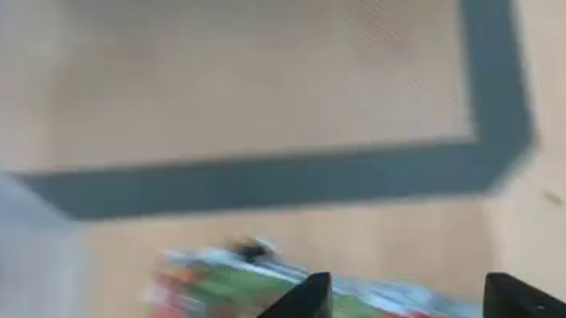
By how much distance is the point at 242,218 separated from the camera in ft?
0.735

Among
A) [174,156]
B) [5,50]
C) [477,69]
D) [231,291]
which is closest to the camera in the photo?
[231,291]

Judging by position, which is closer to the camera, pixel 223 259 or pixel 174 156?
pixel 223 259

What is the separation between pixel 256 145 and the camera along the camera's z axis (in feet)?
0.777

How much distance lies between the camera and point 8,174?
0.865 feet

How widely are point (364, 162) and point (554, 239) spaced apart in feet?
0.272

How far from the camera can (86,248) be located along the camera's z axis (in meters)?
0.237

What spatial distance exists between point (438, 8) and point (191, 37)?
0.398 ft

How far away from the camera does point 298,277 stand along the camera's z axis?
0.188 meters

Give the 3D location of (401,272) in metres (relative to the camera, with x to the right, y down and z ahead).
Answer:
(0.047, 0.045, 0.197)

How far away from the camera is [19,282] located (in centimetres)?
23.8

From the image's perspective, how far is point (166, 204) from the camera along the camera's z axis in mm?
236

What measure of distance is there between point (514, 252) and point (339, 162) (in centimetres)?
8.1

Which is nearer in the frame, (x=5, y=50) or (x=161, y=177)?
(x=161, y=177)

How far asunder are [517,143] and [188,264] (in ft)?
0.465

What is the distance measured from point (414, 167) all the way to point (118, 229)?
132mm

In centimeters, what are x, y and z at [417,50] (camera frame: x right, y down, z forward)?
(6.2, -5.0, 23.7)

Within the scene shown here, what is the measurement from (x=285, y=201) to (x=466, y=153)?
8.0 centimetres

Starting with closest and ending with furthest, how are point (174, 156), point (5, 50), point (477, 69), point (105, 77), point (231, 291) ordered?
1. point (231, 291)
2. point (477, 69)
3. point (174, 156)
4. point (105, 77)
5. point (5, 50)

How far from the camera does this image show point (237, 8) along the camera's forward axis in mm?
272

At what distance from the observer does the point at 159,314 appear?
204 millimetres

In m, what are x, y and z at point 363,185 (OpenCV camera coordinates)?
(0.034, 0.011, 0.216)

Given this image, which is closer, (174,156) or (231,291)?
(231,291)
